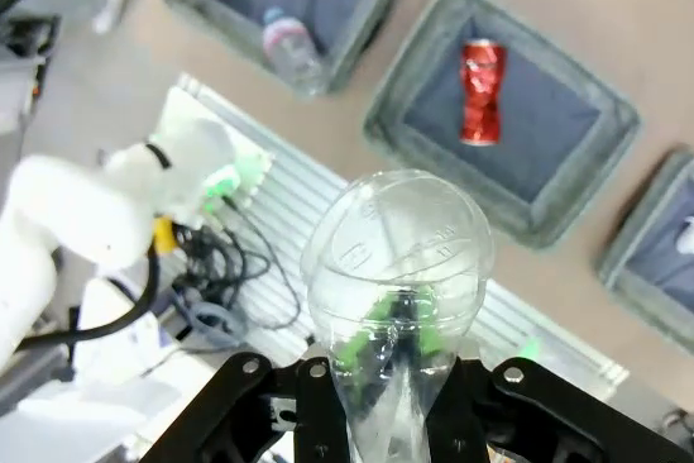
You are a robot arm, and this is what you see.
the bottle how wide 2.2 inches
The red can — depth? 20.3 inches
